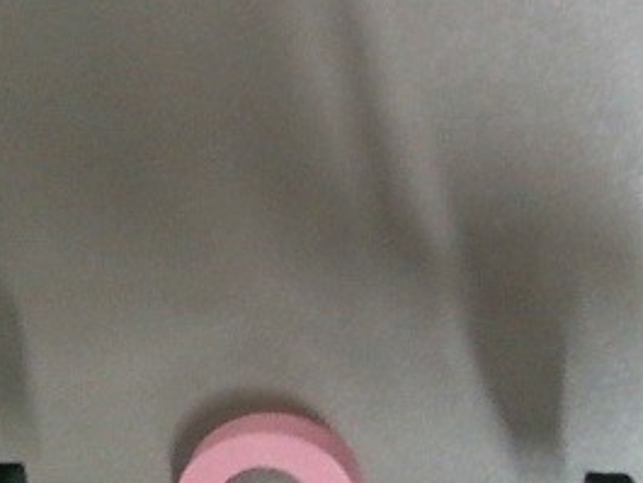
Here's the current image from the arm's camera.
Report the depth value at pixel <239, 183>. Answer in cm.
15.5 cm
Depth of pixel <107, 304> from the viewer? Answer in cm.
16.4 cm
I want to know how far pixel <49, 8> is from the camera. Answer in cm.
14.9 cm
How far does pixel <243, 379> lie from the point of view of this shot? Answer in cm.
16.6 cm
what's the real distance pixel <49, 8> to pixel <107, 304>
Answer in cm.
5.1 cm
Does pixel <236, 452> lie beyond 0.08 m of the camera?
Yes
